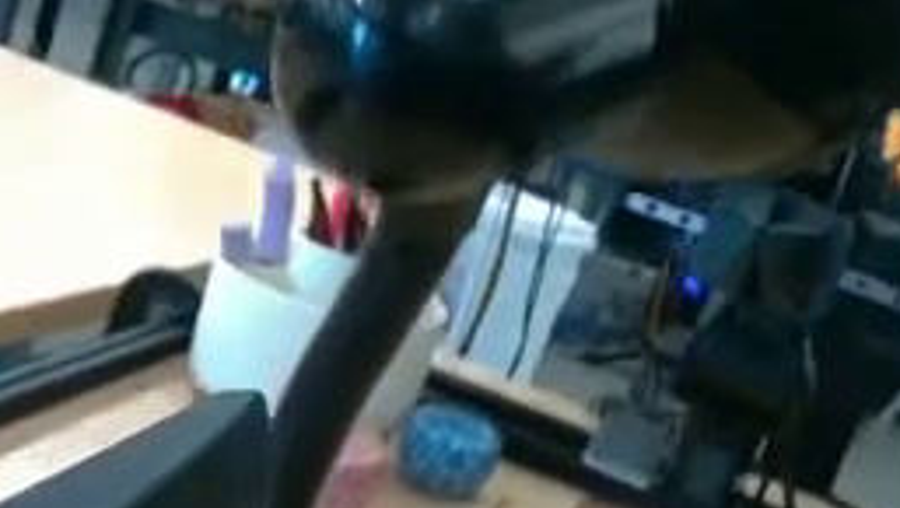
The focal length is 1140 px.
With the gripper opened to 4.4 centimetres, will the blue ball fit between the fingers? Answer in JSON.
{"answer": false}
